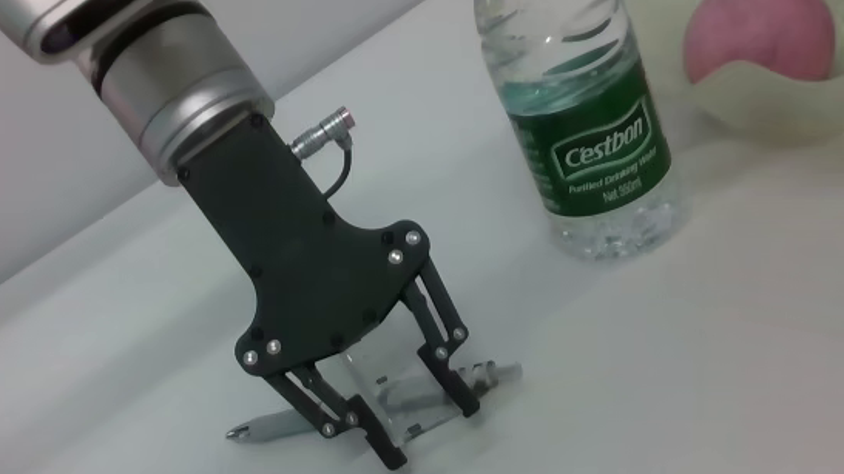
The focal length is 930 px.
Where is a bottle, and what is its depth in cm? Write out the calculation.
Position in the image: (560, 50)
Opposite edges: (513, 125), (646, 84)
Span in pixels = sqrt((646 - 513)**2 + (125 - 84)**2) = 139 px
True span ~ 5.5 cm
Distance = focal length * true span / span in pixels = 930 * 5.5 / 139 = 36.8 cm
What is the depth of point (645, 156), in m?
0.398
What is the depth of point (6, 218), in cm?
78.6
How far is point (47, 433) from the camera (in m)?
0.560
